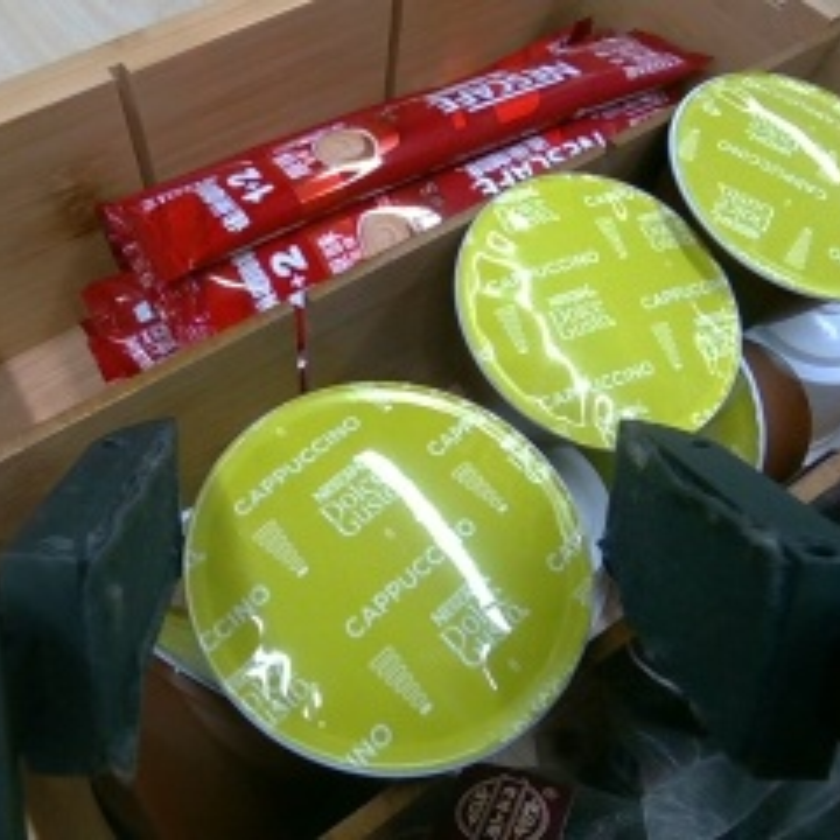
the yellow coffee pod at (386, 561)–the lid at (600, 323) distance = 63 mm
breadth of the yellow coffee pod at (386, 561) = 45 mm
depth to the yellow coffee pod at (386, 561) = 94 mm
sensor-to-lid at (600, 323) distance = 129 mm
